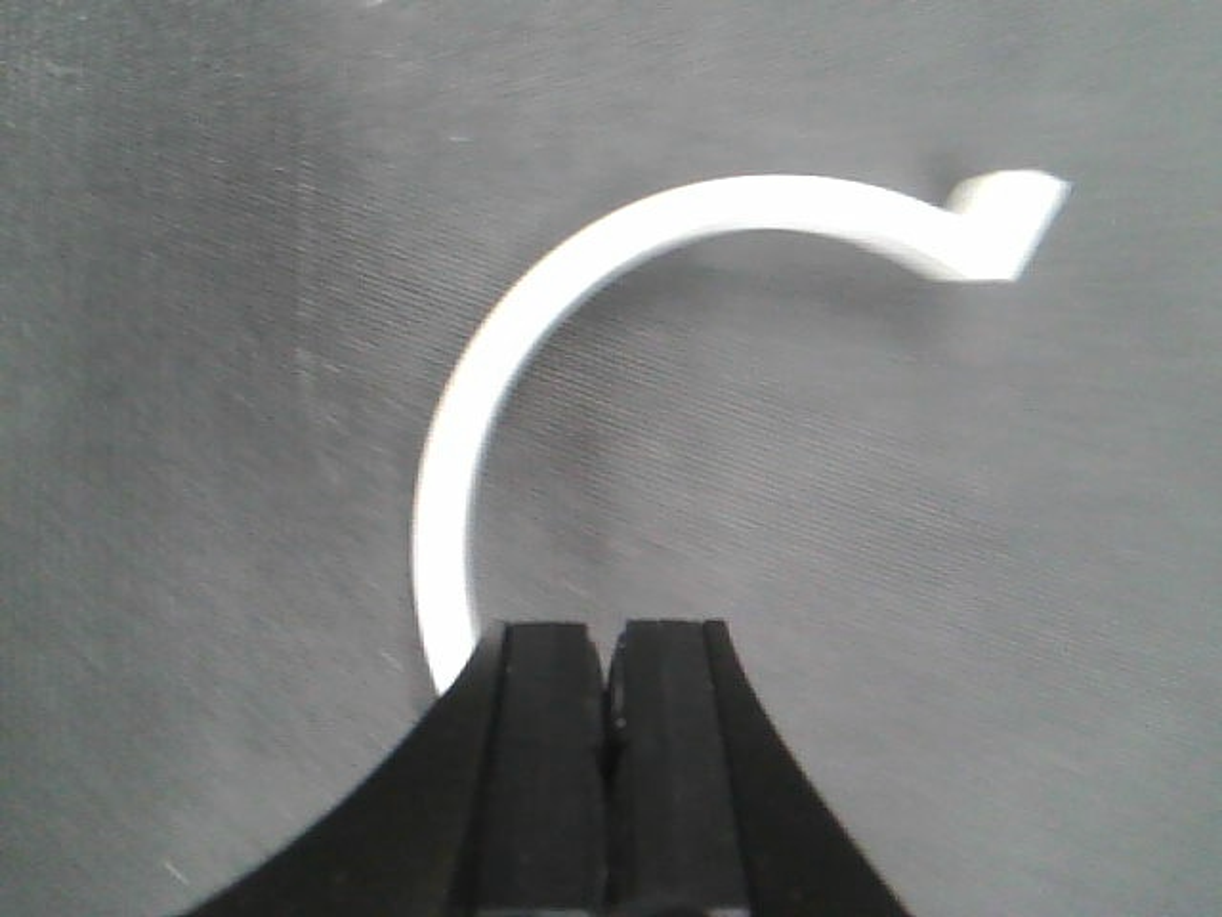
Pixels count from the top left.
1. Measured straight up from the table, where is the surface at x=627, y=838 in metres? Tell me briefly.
It's 0.133 m up.
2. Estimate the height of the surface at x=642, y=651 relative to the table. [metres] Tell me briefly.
Its height is 0.110 m.
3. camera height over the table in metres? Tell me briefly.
It's 0.210 m up.
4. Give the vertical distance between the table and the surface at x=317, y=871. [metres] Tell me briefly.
Its height is 0.139 m.
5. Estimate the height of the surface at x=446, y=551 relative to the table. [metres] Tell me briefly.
It's 0.018 m up.
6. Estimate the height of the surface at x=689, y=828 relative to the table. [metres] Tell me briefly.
Its height is 0.133 m.
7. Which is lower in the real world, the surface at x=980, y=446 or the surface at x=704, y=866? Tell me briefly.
The surface at x=980, y=446 is lower.
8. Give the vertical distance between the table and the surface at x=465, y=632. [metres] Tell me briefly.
It's 0.019 m up.
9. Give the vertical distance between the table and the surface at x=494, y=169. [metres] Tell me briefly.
Its height is 0.000 m.
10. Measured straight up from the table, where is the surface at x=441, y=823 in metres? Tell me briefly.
It's 0.134 m up.
